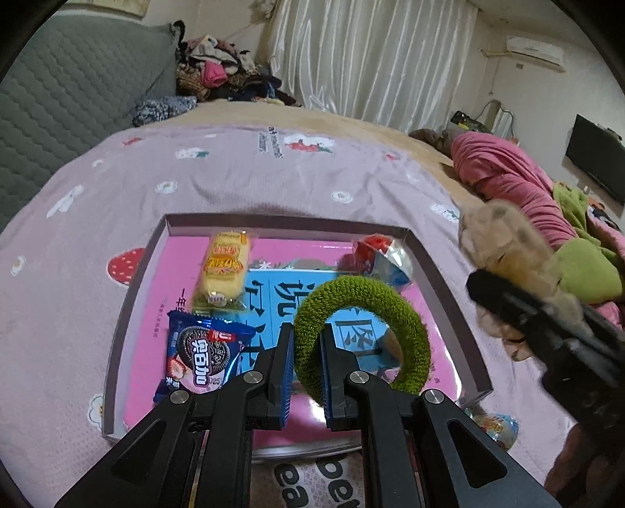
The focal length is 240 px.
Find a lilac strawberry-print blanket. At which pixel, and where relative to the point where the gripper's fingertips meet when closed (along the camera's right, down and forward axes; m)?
(234,172), offset (-0.123, -0.193, 0.237)

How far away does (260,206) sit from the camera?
0.301 metres

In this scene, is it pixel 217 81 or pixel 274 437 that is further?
pixel 217 81

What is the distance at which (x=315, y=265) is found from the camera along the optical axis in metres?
0.258

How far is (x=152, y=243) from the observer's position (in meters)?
0.204

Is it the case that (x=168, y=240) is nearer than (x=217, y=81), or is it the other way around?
(x=168, y=240)

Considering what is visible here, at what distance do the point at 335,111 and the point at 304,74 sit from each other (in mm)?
506

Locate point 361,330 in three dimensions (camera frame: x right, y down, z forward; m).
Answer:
(0.048, 0.057, 0.212)

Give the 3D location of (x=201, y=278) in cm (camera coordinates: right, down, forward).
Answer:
(-9.1, 0.9, 19.1)

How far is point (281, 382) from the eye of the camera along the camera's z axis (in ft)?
0.254

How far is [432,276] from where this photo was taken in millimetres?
256

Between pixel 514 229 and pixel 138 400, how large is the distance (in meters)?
0.253

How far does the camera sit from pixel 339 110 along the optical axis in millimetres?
2018

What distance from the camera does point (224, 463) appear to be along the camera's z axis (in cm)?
4.3

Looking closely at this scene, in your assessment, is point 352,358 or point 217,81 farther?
point 217,81

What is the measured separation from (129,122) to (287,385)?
111.2 cm

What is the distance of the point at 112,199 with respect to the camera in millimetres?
264

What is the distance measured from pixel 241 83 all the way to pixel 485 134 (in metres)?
1.453
